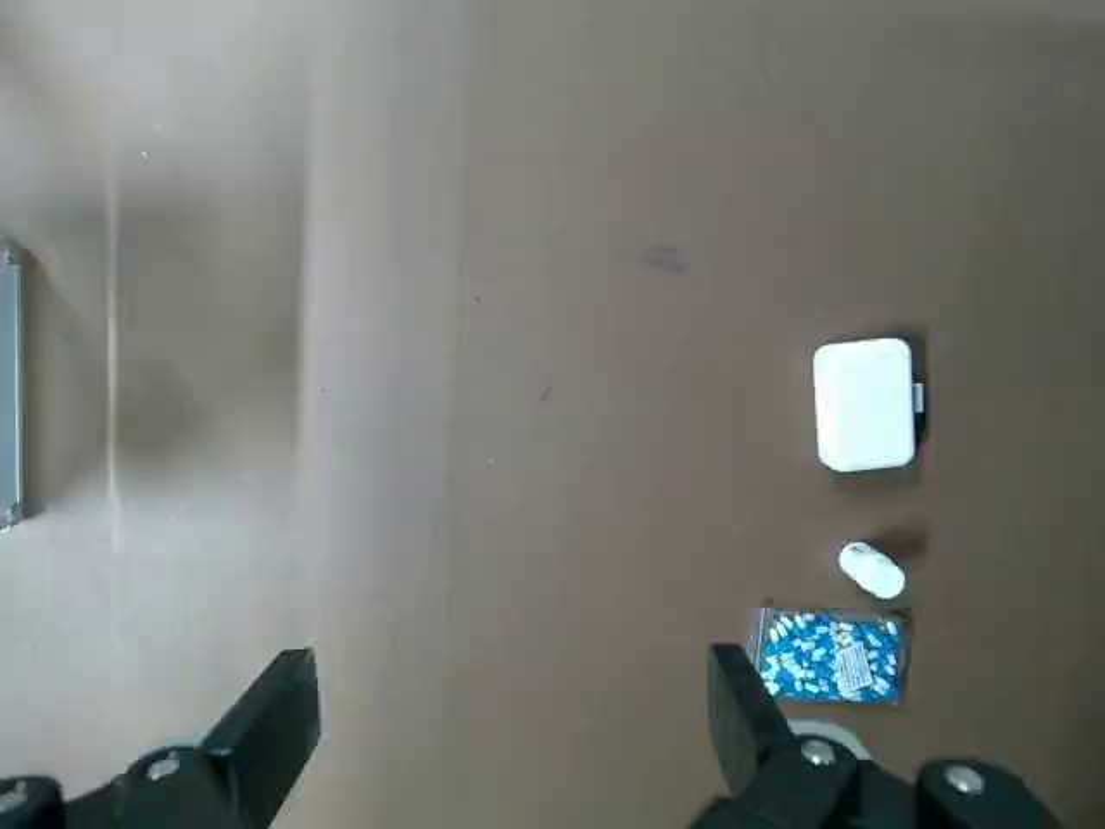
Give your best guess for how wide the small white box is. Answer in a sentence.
That'd be about 0.077 m.
